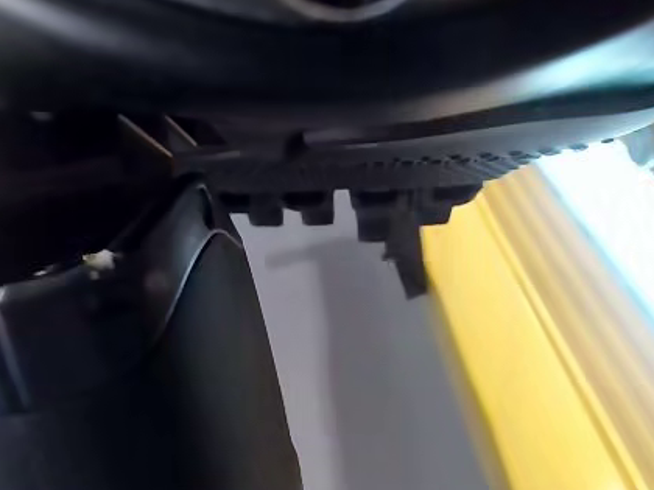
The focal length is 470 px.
Operator: Say whether point 438,69 is located less than 2.2 cm from the camera that shot this.
(1) Yes
(2) No
Robot: (2) No
Operator: Say whether point 137,147 is located less than 4 cm from the camera that shot this.
(1) Yes
(2) No
Robot: (2) No
Operator: Say whether point 642,108 is located less than 4 cm from the camera that shot this.
(1) No
(2) Yes
Robot: (1) No
Operator: Say whether point 36,117 is located less than 10 cm from the camera that shot this.
(1) No
(2) Yes
Robot: (2) Yes
Operator: Say whether point 348,125 is located less than 10 cm from the camera that shot this.
(1) Yes
(2) No
Robot: (1) Yes
Operator: Say whether point 464,119 is located less than 5 cm from the camera that shot this.
(1) Yes
(2) No
Robot: (2) No
Operator: How far off is point 385,22 from point 348,125? Give it in cm.
Robot: 1.3 cm
Operator: Depth reading at point 385,22?
(1) 5.3 cm
(2) 10.1 cm
Robot: (1) 5.3 cm
